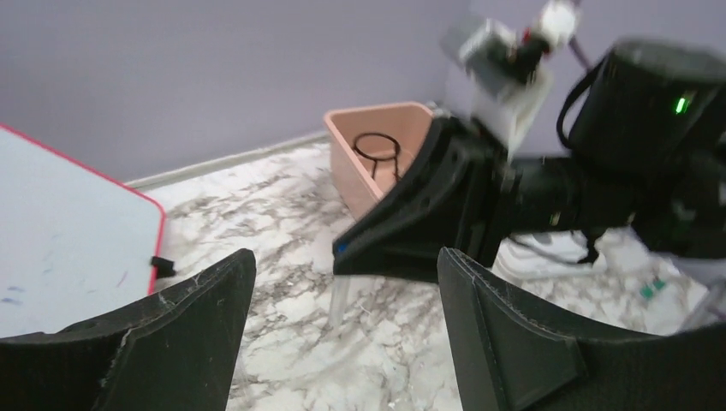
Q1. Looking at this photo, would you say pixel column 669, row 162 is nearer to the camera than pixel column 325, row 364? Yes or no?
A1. yes

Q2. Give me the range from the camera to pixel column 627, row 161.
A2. Around 214 mm.

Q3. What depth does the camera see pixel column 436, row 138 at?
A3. About 235 mm from the camera.

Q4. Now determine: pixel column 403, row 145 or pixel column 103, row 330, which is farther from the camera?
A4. The more distant is pixel column 403, row 145.

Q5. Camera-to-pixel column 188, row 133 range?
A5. The camera is 689 mm from pixel column 188, row 133.

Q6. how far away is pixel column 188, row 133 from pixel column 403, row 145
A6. I get 419 mm.

